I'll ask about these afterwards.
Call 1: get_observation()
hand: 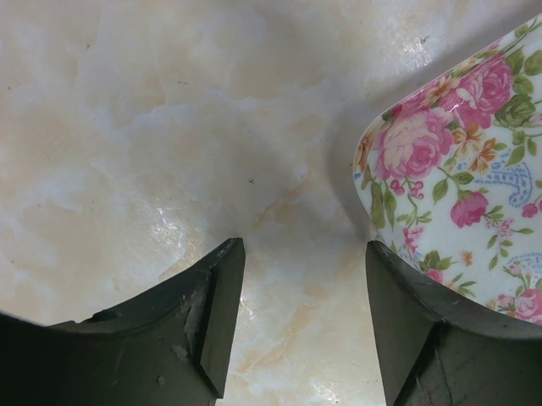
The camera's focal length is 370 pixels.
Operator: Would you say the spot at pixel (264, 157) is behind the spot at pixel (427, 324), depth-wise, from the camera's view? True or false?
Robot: True
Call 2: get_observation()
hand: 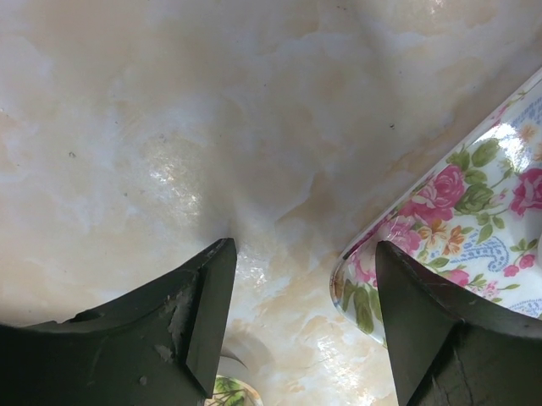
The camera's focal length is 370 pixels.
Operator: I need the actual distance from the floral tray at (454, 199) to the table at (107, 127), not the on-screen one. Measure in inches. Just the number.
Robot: 5.2
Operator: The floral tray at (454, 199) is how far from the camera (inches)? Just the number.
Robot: 5.5
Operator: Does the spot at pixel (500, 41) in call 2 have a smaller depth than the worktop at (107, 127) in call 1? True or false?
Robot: True
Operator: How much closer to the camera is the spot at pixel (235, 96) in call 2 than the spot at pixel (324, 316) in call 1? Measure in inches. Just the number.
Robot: 1.4
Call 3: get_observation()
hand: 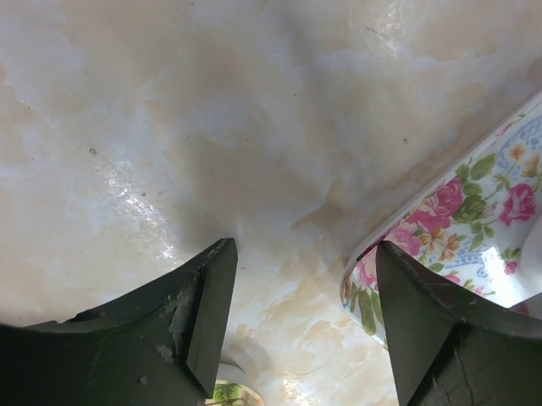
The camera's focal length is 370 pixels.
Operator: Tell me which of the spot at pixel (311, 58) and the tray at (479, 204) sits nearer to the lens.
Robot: spot at pixel (311, 58)
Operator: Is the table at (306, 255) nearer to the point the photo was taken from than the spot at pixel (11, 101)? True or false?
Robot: False
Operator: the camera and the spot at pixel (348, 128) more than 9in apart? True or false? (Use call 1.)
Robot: False
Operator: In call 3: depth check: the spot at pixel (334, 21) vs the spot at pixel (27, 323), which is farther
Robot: spot at pixel (27, 323)
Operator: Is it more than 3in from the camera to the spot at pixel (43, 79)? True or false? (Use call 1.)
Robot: True
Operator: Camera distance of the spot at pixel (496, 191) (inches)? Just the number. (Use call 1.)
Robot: 5.5
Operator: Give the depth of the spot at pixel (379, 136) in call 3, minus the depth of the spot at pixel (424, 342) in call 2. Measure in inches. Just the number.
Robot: 2.2
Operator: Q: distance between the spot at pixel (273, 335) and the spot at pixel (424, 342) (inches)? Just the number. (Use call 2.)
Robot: 4.0
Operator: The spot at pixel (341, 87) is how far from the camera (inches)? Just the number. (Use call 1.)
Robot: 5.2
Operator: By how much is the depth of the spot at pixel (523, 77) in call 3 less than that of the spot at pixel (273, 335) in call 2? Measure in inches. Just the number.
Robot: 1.6
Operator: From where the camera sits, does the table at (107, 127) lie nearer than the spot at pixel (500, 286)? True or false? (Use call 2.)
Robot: True
